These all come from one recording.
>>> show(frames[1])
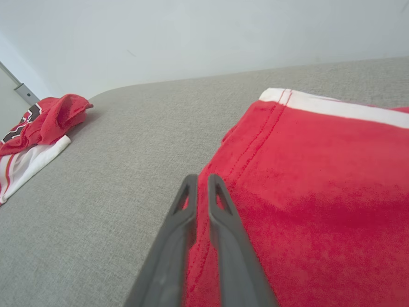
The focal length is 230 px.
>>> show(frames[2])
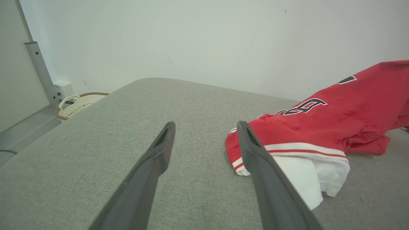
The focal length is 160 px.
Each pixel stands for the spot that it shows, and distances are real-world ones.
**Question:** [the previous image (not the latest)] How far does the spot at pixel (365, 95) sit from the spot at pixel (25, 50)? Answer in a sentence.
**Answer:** The real-world distance between the spot at pixel (25, 50) and the spot at pixel (365, 95) is approximately 105.2 centimeters.

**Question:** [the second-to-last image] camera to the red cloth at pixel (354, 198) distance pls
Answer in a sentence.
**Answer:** The range from the camera to the red cloth at pixel (354, 198) is 10.9 centimeters.

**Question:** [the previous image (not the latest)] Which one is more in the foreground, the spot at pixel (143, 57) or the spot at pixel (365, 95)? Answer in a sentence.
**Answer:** For the spot at pixel (143, 57) versus the spot at pixel (365, 95), closer to the camera is the spot at pixel (365, 95).

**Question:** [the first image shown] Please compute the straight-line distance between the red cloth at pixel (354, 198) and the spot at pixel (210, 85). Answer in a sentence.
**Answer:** The red cloth at pixel (354, 198) and the spot at pixel (210, 85) are 24.2 centimeters apart.

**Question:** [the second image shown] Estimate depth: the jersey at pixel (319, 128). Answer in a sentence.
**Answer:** The jersey at pixel (319, 128) lies at roughly 21.8 centimeters from the camera.

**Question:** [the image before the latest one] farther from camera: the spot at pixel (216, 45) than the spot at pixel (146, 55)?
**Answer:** Nope

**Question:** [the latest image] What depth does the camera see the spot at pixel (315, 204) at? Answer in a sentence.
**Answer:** The spot at pixel (315, 204) sits 15.8 centimeters from the camera.

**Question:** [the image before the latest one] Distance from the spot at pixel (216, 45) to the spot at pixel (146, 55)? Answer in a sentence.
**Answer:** The direct distance between the spot at pixel (146, 55) and the spot at pixel (216, 45) works out to 19.8 centimeters.

